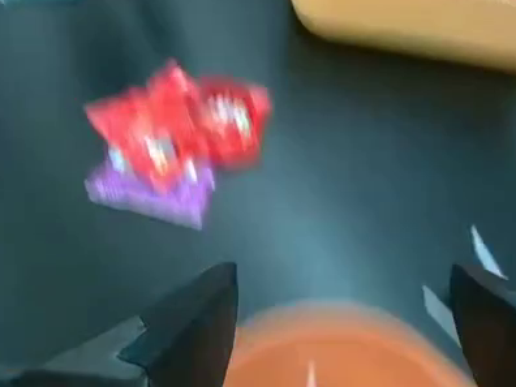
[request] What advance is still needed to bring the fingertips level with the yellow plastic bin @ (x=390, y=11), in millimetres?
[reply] 262 mm ahead.
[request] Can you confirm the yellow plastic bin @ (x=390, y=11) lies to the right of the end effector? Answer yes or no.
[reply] Yes
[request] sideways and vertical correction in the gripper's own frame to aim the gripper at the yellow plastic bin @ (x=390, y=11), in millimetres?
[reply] You'd move 56 mm right and 85 mm up.
